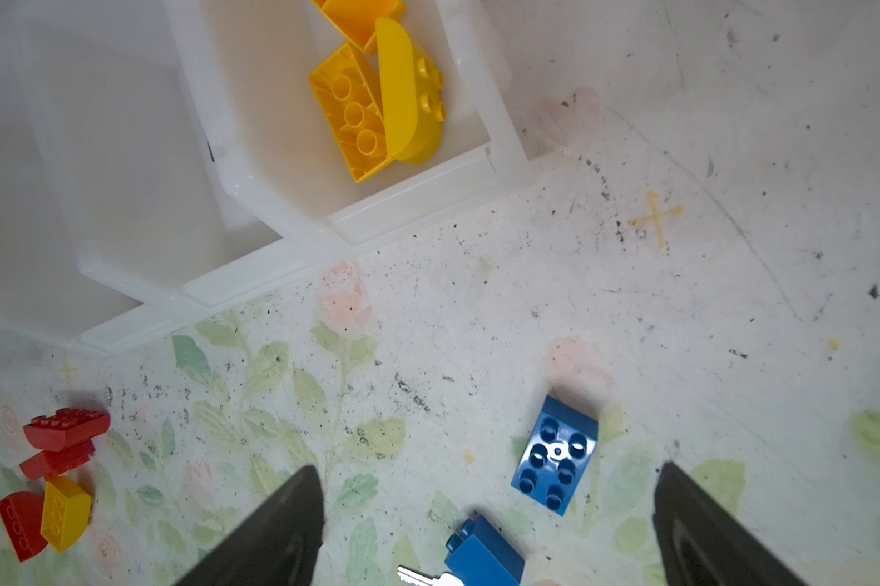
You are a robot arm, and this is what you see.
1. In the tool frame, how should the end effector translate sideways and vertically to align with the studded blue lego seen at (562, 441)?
Right by 4cm, then down by 8cm.
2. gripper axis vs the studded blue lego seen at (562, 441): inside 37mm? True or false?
False.
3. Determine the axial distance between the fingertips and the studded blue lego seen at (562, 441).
8cm.
